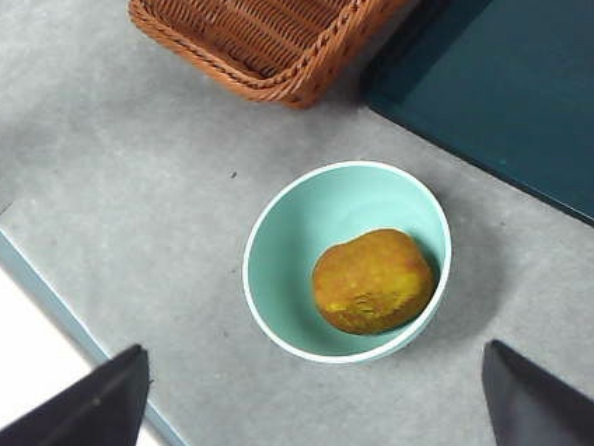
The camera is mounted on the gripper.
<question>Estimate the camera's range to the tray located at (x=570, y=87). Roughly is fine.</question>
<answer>40 centimetres</answer>
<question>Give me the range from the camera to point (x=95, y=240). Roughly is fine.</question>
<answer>49 centimetres</answer>
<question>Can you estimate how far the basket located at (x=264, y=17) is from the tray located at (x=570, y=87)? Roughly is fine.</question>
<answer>25 centimetres</answer>
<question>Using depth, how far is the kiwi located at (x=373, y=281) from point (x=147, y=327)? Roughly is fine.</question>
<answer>18 centimetres</answer>
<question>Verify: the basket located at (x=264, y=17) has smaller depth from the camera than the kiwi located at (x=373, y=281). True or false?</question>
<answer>false</answer>
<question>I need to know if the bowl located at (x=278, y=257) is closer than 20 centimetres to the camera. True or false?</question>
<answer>false</answer>
